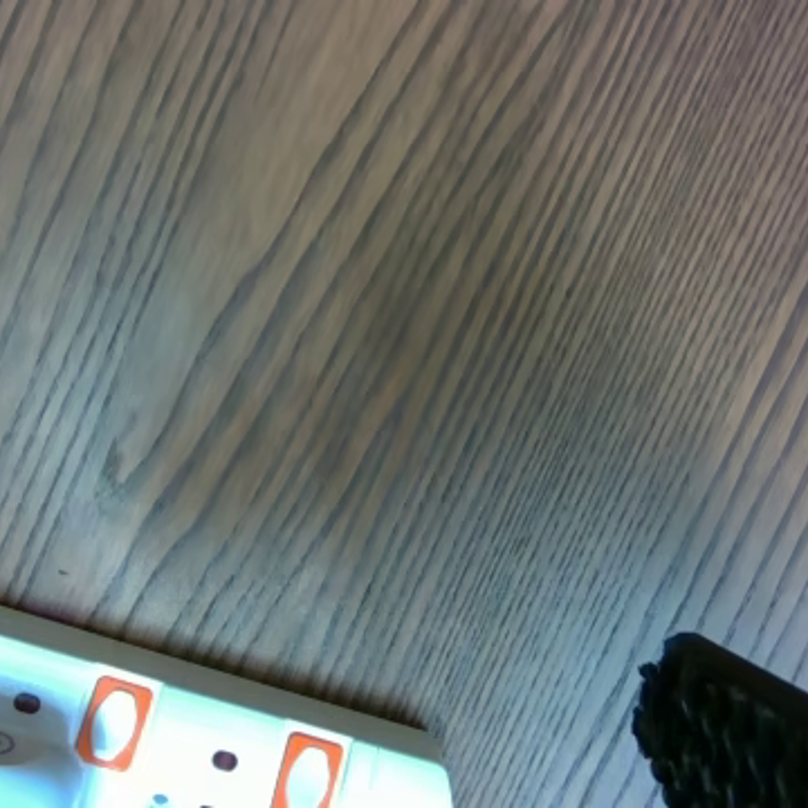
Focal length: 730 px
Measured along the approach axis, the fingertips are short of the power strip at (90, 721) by 2.6 inches.
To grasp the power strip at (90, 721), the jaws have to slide left.
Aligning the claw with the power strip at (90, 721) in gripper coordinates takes 2.2 inches to the left and 3.4 inches down.
